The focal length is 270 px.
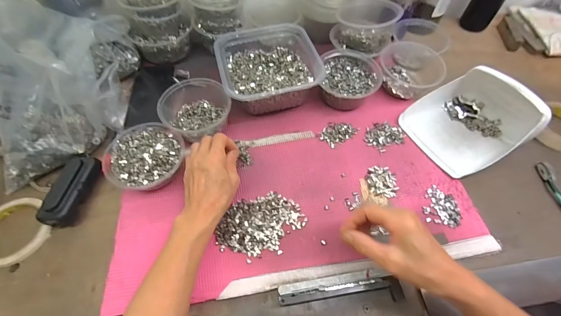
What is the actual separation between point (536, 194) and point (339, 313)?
14.65 inches

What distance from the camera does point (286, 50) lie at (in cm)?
53.7

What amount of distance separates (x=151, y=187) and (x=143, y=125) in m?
0.116

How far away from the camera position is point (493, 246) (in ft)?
1.221

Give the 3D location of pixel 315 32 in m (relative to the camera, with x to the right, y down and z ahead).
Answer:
(0.079, -0.281, 0.600)

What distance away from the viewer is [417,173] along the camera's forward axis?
43.4 centimetres

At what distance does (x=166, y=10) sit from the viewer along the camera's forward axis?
1.664 feet

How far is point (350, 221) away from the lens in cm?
32.2

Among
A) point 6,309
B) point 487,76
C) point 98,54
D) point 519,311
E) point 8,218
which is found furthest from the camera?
point 98,54

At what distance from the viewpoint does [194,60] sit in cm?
58.2

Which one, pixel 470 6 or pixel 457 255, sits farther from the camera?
pixel 470 6

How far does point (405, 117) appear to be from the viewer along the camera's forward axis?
1.579 feet

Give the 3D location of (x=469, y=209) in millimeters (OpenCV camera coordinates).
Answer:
(281, 77, 398)

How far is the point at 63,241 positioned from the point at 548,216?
724mm

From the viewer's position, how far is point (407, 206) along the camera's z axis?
403 mm

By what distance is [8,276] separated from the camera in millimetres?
364

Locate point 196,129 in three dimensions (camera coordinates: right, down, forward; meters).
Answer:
(-0.137, -0.047, 0.441)

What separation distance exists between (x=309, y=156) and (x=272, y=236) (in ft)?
0.485

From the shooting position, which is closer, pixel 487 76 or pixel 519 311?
pixel 519 311

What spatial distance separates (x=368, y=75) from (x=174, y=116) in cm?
35.8

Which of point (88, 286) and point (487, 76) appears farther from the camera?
point (487, 76)

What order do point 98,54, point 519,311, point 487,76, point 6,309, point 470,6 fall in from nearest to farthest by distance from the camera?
point 519,311 → point 6,309 → point 487,76 → point 98,54 → point 470,6

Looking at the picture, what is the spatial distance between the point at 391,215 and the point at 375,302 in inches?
5.52
